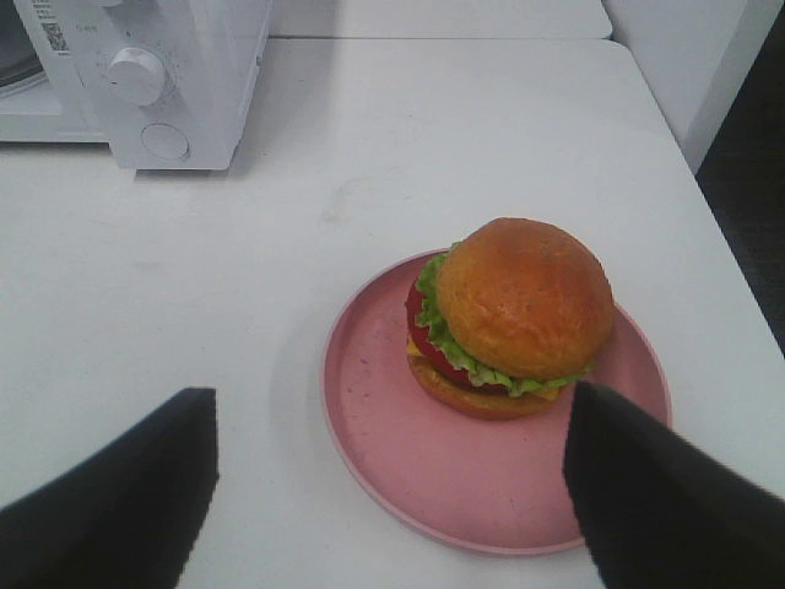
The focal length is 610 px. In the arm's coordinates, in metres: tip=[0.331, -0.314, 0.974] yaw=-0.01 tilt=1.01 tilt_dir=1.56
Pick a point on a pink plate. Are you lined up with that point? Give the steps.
Pink plate: at (475, 484)
Going straight down, the gripper lands: below the picture
Offset right in the picture ≈ 0.056 m
Offset up in the picture ≈ 0.066 m
Picture right, in the arm's axes = (cos(yaw), sin(yaw)) = (cos(-0.01), sin(-0.01)) = (1.000, -0.010)
Picture up, in the arm's axes = (-sin(yaw), cos(yaw)) = (0.010, 1.000)
Move = offset right * picture right + offset up * picture up = 0.056 * (1.000, -0.010) + 0.066 * (0.010, 1.000) = (0.057, 0.065) m
Target = tip + move = (0.331, -0.314) + (0.057, 0.065) = (0.388, -0.249) m
Distance to move = sqrt(0.057^2 + 0.065^2) = 0.086 m
Lined up (within 0.02 m)? 0.086 >= 0.02, so no
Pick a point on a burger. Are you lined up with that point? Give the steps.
Burger: at (510, 309)
Going straight down, the gripper lands: below the picture
Offset right in the picture ≈ 0.069 m
Offset up in the picture ≈ 0.129 m
Picture right, in the arm's axes = (cos(yaw), sin(yaw)) = (cos(-0.01), sin(-0.01)) = (1.000, -0.010)
Picture up, in the arm's axes = (-sin(yaw), cos(yaw)) = (0.010, 1.000)
Move = offset right * picture right + offset up * picture up = 0.069 * (1.000, -0.010) + 0.129 * (0.010, 1.000) = (0.070, 0.128) m
Target = tip + move = (0.331, -0.314) + (0.070, 0.128) = (0.401, -0.186) m
Distance to move = sqrt(0.070^2 + 0.128^2) = 0.146 m
Lined up (within 0.02 m)? 0.146 >= 0.02, so no
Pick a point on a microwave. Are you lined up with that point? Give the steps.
Microwave: at (151, 79)
Going straight down, the gripper lands: below the picture
Offset right in the picture ≈ -0.162 m
Offset up in the picture ≈ 0.319 m
Picture right, in the arm's axes = (cos(yaw), sin(yaw)) = (cos(-0.01), sin(-0.01)) = (1.000, -0.010)
Picture up, in the arm's axes = (-sin(yaw), cos(yaw)) = (0.010, 1.000)
Move = offset right * picture right + offset up * picture up = -0.162 * (1.000, -0.010) + 0.319 * (0.010, 1.000) = (-0.159, 0.321) m
Target = tip + move = (0.331, -0.314) + (-0.159, 0.321) = (0.172, 0.007) m
Distance to move = sqrt((-0.159)^2 + 0.321^2) = 0.358 m
Lined up (within 0.02 m)? 0.358 >= 0.02, so no
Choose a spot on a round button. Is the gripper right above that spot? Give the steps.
Round button: at (164, 140)
Going straight down, the gripper lands: below the picture
Offset right in the picture ≈ -0.172 m
Offset up in the picture ≈ 0.331 m
Picture right, in the arm's axes = (cos(yaw), sin(yaw)) = (cos(-0.01), sin(-0.01)) = (1.000, -0.010)
Picture up, in the arm's axes = (-sin(yaw), cos(yaw)) = (0.010, 1.000)
Move = offset right * picture right + offset up * picture up = -0.172 * (1.000, -0.010) + 0.331 * (0.010, 1.000) = (-0.169, 0.333) m
Target = tip + move = (0.331, -0.314) + (-0.169, 0.333) = (0.162, 0.019) m
Distance to move = sqrt((-0.169)^2 + 0.333^2) = 0.373 m
Lined up (within 0.02 m)? 0.373 >= 0.02, so no
